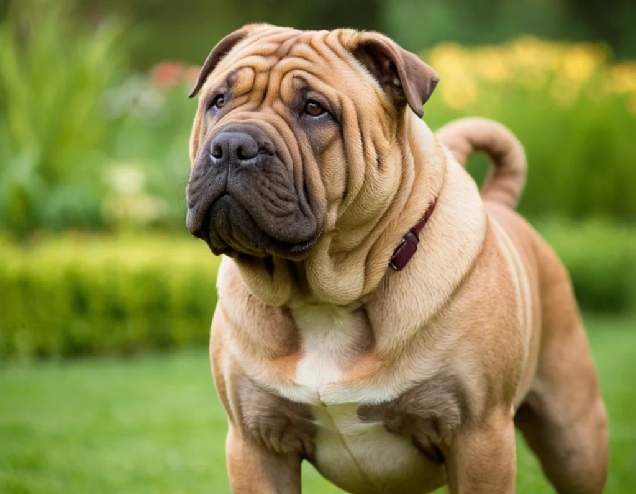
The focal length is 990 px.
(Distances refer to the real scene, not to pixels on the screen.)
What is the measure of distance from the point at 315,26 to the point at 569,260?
7.92 meters

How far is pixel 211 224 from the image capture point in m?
2.71

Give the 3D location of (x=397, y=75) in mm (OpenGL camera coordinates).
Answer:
(231, 500, -2871)

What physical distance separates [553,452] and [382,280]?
1159 mm

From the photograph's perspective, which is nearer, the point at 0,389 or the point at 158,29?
the point at 0,389

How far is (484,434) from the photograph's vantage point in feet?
9.54

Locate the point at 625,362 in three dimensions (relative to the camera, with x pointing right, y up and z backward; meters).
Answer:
(2.14, -0.80, -6.87)

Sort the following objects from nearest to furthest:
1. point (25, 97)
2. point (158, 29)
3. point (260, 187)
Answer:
point (260, 187)
point (25, 97)
point (158, 29)

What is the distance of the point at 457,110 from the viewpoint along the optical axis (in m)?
9.90

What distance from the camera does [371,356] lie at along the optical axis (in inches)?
114

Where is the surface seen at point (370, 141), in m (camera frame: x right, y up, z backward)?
(0.15, 0.30, -2.76)

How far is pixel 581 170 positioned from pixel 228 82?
7464mm

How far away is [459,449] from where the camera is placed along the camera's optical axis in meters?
2.92

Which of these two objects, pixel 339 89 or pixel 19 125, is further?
pixel 19 125

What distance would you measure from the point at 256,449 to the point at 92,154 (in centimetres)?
641

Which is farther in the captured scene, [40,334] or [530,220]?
[530,220]

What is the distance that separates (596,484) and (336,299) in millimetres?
1406

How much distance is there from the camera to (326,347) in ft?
9.70

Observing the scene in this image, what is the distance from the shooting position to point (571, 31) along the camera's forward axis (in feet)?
50.0

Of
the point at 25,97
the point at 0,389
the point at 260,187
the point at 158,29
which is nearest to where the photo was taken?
the point at 260,187

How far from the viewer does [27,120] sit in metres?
8.73

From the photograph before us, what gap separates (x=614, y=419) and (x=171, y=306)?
3111mm

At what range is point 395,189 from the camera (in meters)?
2.85
